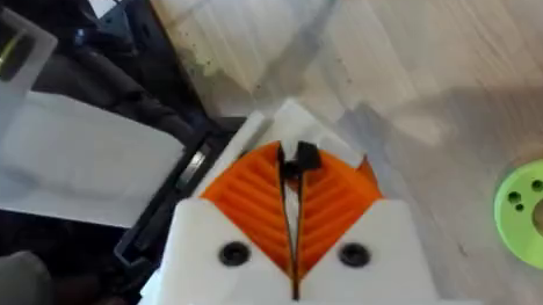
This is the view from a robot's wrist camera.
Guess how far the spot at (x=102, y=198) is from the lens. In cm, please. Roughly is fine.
21cm
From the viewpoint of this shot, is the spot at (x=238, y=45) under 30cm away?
no
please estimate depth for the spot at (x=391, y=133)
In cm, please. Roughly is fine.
38cm
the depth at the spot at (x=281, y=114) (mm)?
223mm
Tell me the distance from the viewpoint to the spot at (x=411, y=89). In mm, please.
369mm
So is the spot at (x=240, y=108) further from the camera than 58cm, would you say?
no
